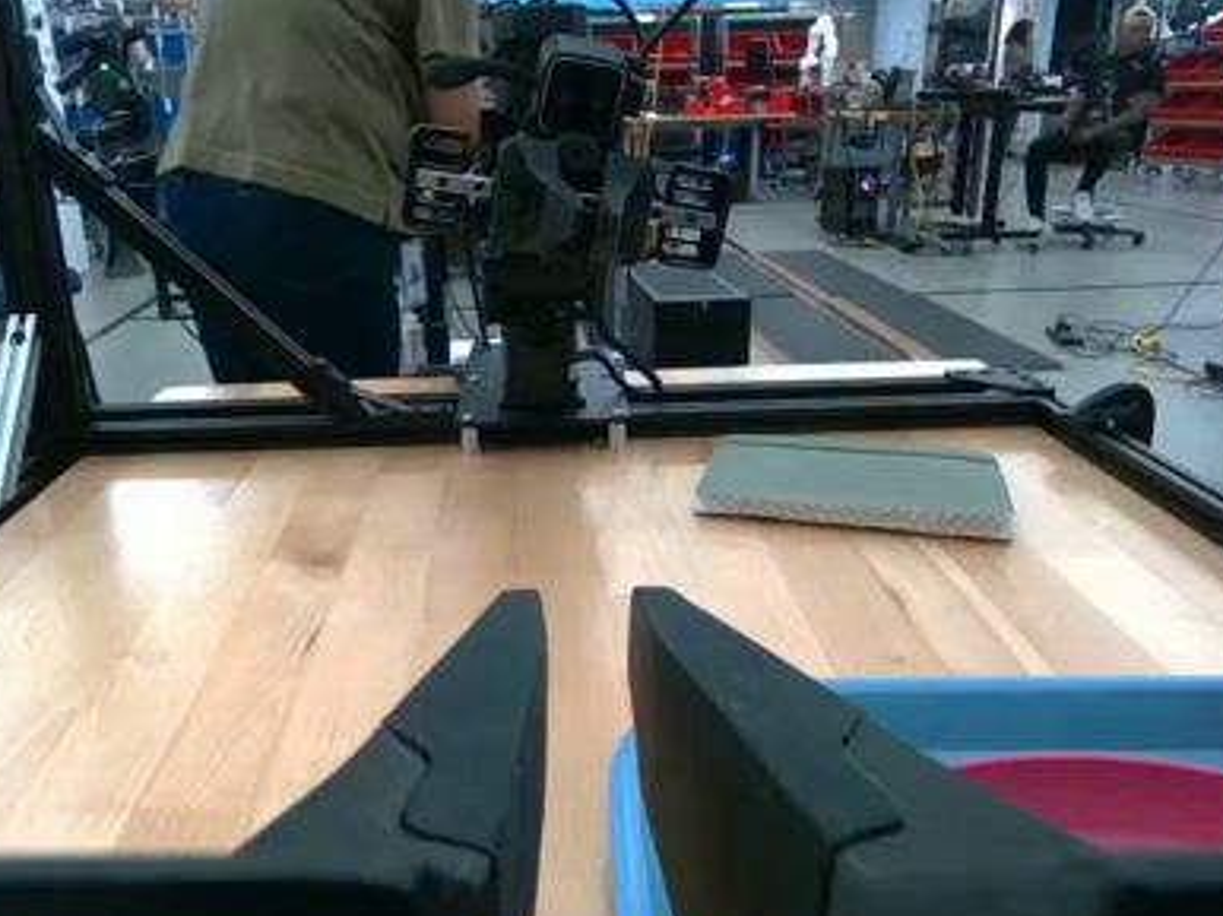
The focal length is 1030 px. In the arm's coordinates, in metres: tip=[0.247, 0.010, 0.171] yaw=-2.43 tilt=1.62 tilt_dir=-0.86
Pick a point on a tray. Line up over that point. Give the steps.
Tray: at (1218, 721)
Spot straight below the gripper: below the picture
Offset right in the picture ~ 0.245 m
Offset up in the picture ~ 0.230 m
Picture right, in the arm's axes = (cos(yaw), sin(yaw)) = (cos(-2.43), sin(-2.43)) = (-0.757, -0.653)
Picture up, in the arm's axes = (-sin(yaw), cos(yaw)) = (0.653, -0.757)
Move = offset right * picture right + offset up * picture up = 0.245 * (-0.757, -0.653) + 0.230 * (0.653, -0.757) = (-0.035, -0.334) m
Target = tip + move = (0.247, 0.010) + (-0.035, -0.334) = (0.212, -0.324) m
Distance to move = sqrt((-0.035)**2 + (-0.334)**2) = 0.336 m
Lined up to begin with (within 0.02 m)? 0.336 >= 0.02, so no
